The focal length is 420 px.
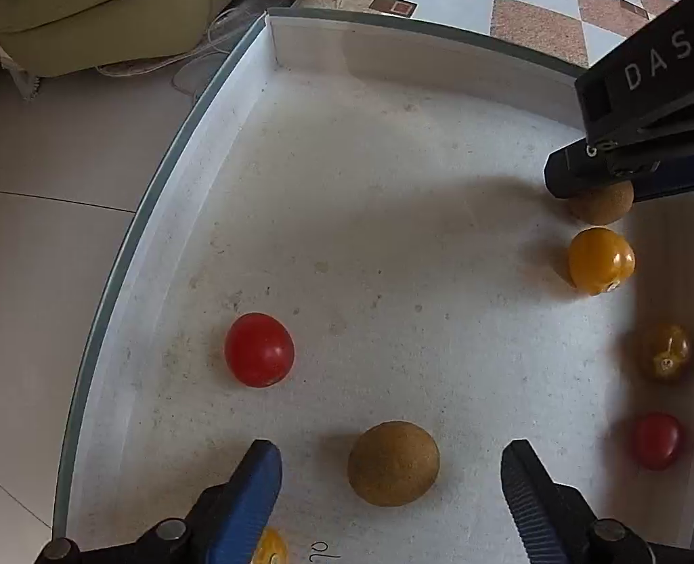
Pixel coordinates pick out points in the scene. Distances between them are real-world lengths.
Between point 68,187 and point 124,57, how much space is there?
384 mm

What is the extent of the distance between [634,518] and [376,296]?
0.428ft

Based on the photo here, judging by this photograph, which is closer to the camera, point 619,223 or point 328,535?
point 328,535

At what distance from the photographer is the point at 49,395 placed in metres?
0.748

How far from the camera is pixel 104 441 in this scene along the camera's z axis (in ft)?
0.401

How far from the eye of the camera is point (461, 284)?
14.5cm

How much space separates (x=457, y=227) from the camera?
154 millimetres

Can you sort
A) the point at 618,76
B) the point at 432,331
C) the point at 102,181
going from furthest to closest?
the point at 102,181, the point at 432,331, the point at 618,76

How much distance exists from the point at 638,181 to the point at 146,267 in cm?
18.7

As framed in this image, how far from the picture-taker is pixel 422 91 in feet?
0.596

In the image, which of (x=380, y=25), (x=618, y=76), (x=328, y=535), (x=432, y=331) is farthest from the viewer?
(x=380, y=25)

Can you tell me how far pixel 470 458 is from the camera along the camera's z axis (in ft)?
0.405

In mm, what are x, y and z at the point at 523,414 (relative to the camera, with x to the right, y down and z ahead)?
(60, 44, 127)

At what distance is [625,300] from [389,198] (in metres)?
0.103

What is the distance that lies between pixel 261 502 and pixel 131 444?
7.4 cm

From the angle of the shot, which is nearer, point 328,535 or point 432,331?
point 328,535

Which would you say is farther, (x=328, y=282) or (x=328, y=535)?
(x=328, y=282)

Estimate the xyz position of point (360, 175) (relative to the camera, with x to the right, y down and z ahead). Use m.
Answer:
(0.005, -0.043, 0.165)

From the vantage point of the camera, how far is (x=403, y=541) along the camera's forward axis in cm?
11.5

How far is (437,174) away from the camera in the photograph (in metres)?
0.163

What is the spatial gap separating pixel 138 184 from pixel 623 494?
104.4 centimetres

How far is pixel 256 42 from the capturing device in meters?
0.166

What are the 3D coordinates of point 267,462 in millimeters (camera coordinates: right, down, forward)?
(-22, 46, 100)
